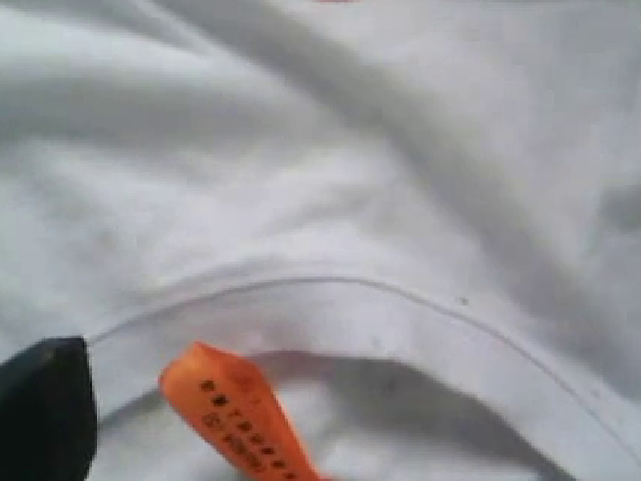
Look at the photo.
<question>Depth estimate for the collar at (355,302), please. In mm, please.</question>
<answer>184 millimeters</answer>
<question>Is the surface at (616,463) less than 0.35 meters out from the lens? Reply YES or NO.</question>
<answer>YES</answer>
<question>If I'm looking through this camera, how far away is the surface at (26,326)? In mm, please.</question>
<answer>200 millimeters</answer>
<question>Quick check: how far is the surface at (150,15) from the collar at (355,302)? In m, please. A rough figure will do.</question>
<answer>0.09 meters</answer>
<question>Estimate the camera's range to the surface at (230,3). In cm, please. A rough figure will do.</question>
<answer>19 centimeters</answer>
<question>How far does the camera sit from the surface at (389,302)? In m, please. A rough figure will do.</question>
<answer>0.18 meters</answer>
